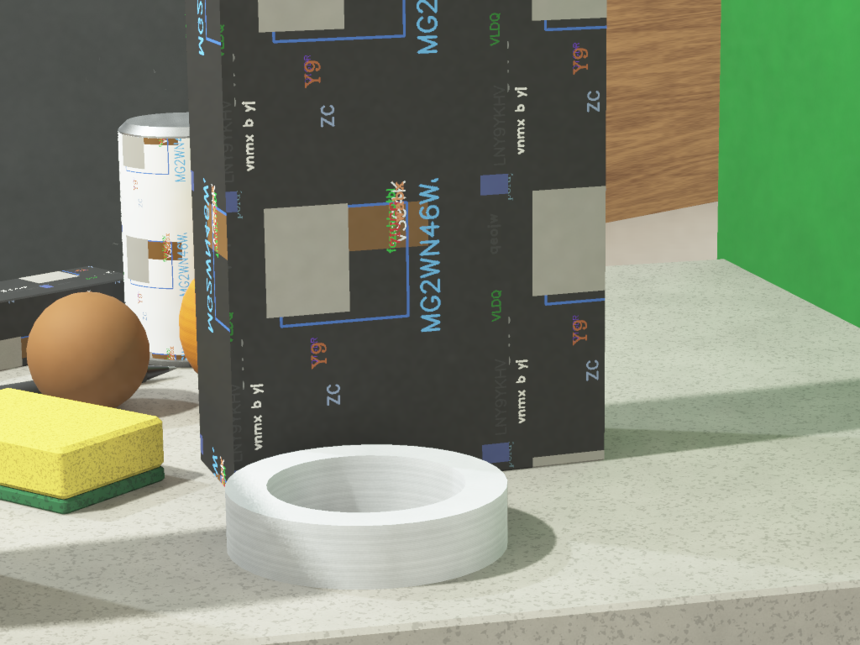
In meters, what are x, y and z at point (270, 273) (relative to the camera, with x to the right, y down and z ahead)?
(-0.064, -0.020, 0.915)

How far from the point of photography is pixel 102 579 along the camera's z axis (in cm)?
83.6

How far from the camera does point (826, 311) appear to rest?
126.6 centimetres

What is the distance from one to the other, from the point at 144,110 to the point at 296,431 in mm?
777

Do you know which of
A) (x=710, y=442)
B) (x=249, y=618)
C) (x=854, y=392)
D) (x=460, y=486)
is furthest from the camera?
(x=854, y=392)

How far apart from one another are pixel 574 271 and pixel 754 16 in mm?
435

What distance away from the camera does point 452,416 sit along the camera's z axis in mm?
954

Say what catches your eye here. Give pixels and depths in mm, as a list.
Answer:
- sponge [74, 452]: 912 mm

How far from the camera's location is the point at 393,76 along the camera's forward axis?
0.915m

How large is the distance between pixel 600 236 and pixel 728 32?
0.461m

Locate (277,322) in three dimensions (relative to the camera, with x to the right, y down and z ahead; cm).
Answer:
(-6.1, 0.0, 92.0)

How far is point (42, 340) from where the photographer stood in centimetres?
104.3

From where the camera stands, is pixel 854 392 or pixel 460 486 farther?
pixel 854 392

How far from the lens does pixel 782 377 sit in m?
1.120

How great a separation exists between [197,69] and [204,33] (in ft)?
0.070

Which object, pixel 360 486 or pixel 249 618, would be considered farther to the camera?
pixel 360 486

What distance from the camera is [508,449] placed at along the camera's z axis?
96.5 centimetres

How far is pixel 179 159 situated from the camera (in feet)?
3.699
